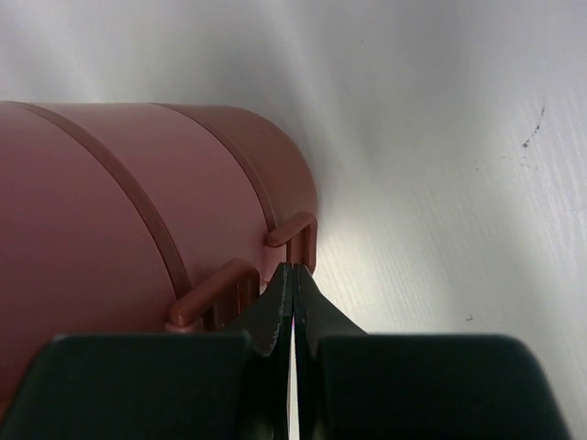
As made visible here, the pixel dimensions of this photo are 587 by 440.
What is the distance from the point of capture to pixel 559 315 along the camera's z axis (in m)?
0.23

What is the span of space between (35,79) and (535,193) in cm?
42.0

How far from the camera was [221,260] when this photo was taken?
13.6 cm

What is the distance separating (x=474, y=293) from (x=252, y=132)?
18.2cm

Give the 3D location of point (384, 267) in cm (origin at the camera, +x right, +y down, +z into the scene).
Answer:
(6.4, 3.2, 26.2)

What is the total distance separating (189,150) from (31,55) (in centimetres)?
29.3

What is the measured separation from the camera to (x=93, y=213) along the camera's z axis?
0.10 metres

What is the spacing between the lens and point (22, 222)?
8.9cm

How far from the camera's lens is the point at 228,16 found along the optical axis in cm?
24.9

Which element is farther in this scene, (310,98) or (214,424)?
(310,98)

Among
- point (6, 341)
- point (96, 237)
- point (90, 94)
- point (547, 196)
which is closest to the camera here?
point (6, 341)

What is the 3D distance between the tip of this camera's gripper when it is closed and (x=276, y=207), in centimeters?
4.7

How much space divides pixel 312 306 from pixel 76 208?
7.1cm

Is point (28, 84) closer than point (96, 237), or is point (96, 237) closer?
point (96, 237)

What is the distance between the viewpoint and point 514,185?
217 millimetres

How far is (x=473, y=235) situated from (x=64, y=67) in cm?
36.2

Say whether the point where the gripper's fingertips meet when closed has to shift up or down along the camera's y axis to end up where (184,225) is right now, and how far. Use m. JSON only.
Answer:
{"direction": "up", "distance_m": 0.019}

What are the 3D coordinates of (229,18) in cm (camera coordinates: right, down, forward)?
(-4.7, -14.4, 24.9)

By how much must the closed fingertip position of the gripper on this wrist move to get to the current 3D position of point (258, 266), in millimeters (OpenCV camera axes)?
(-15, -1, 7)

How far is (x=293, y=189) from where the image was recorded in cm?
21.7

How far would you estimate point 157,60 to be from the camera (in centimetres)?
27.9

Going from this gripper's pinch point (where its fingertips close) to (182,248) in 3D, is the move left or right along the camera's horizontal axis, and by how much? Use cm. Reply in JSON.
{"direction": "left", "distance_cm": 3.7}

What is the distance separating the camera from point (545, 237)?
219 millimetres

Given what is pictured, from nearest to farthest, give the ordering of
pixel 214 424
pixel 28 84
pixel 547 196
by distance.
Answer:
pixel 214 424, pixel 547 196, pixel 28 84

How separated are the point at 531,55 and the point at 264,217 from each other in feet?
0.56

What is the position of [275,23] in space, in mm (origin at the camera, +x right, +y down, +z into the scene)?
(-14, -135, 239)

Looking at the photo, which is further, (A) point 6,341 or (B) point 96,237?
(B) point 96,237
